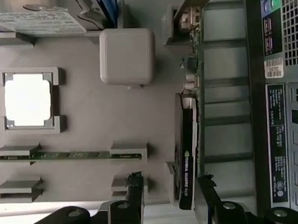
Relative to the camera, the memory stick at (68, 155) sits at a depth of 275 millimetres.
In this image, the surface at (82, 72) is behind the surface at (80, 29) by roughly 41 millimetres.
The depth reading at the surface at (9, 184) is 281 millimetres.
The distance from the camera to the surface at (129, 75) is 147 millimetres.
